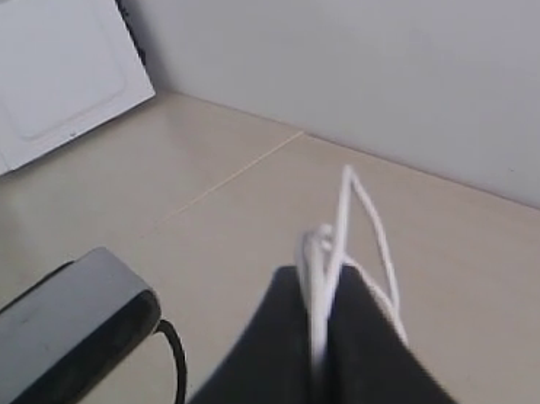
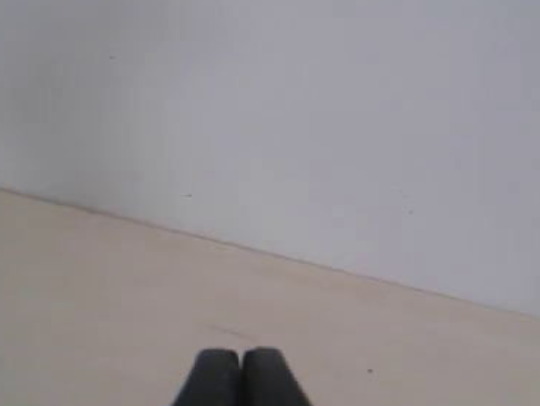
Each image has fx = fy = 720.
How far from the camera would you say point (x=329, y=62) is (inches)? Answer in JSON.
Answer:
{"estimate_in": 25.0}
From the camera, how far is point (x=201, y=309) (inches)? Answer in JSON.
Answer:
{"estimate_in": 24.6}
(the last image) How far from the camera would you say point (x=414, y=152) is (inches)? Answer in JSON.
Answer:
{"estimate_in": 26.0}
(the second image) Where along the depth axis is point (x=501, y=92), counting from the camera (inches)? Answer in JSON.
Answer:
{"estimate_in": 24.5}
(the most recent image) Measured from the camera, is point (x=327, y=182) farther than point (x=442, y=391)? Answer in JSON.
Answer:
{"estimate": true}
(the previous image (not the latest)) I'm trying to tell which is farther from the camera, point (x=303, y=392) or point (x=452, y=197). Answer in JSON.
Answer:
{"estimate": "point (x=452, y=197)"}
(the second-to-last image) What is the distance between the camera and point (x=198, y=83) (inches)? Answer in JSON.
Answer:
{"estimate_in": 49.0}
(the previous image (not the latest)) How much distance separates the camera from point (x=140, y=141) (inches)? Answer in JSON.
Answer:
{"estimate_in": 47.1}
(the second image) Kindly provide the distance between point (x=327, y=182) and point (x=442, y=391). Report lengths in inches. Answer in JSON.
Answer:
{"estimate_in": 8.5}
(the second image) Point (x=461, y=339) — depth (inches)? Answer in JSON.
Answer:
{"estimate_in": 26.2}
